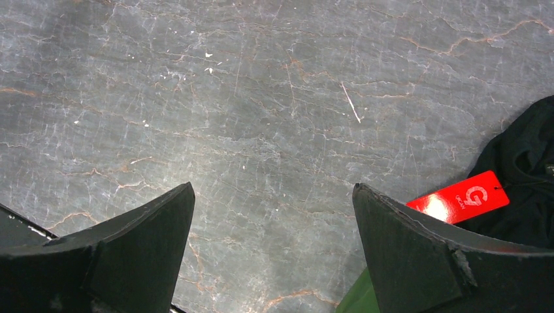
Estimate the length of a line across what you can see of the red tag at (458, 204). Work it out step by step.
Real size ≈ 5.0 cm
Edges: (451, 185), (464, 220)
Size in the image = √((464 - 451)² + (220 - 185)²) = 37 px
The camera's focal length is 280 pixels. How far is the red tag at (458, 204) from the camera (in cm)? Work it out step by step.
Distance from the camera = focal length · real size / size in the image = 280 · 5.0 / 37 = 37.8 cm
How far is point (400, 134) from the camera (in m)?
0.423
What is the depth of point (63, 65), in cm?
43.9
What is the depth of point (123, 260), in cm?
8.1
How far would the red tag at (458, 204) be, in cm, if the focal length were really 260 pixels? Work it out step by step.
Distance from the camera = focal length · real size / size in the image = 260 · 5.0 / 37 = 35.1 cm
